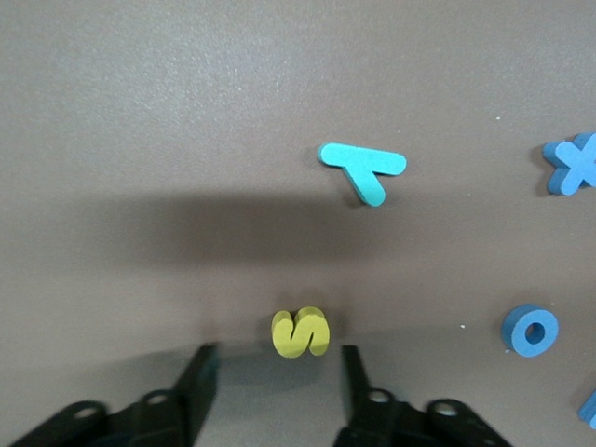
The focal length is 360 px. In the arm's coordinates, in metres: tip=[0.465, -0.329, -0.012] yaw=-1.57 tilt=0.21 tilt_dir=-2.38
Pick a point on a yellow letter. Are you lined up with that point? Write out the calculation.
Yellow letter: pixel (309, 330)
Where the gripper would land: (278, 364)
Offset right in the image: about 0.013 m
Offset up in the image: about 0.022 m
Image right, in the arm's axes = (cos(yaw), sin(yaw)) = (cos(-1.57), sin(-1.57)) = (0.001, -1.000)
Image up, in the arm's axes = (-sin(yaw), cos(yaw)) = (1.000, 0.001)
Move = offset right * image right + offset up * image up = 0.013 * (0.001, -1.000) + 0.022 * (1.000, 0.001) = (0.022, -0.013) m
Target = tip + move = (0.465, -0.329) + (0.022, -0.013) = (0.487, -0.342) m
Length of the move = sqrt(0.022^2 + (-0.013)^2) = 0.026 m
Lined up (within 0.02 m)? 0.026 >= 0.02, so no
